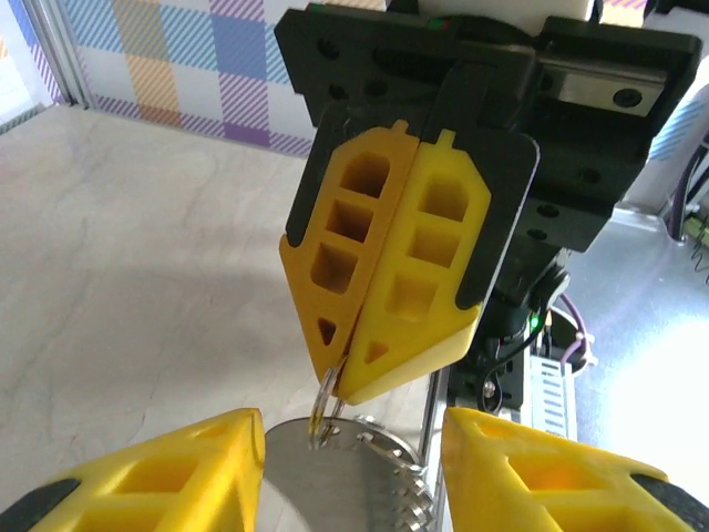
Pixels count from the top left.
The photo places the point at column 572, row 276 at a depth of 0.543 m.
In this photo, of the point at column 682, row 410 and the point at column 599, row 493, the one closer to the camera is the point at column 599, row 493.
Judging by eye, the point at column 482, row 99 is 0.096 m from the camera.
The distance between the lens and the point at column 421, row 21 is 0.108 m.
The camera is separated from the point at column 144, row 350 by 0.422 m.
